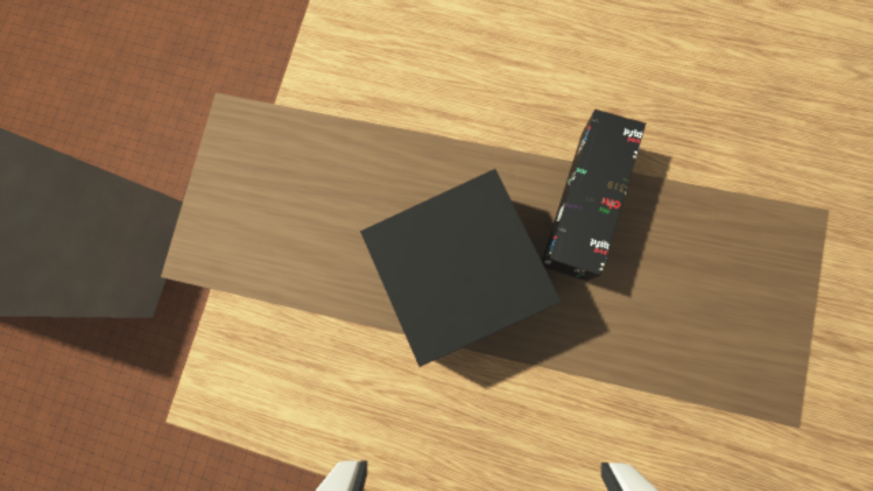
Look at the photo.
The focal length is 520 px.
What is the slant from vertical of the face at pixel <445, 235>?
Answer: 90 degrees
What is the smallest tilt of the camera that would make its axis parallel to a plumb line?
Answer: 10 degrees
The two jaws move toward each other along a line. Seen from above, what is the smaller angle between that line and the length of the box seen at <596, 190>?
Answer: 72 degrees
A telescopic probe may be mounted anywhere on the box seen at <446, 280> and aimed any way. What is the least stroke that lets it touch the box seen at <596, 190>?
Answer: 1.1 cm
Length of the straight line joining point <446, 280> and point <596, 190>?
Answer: 16.6 cm
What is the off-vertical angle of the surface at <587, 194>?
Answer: 90 degrees
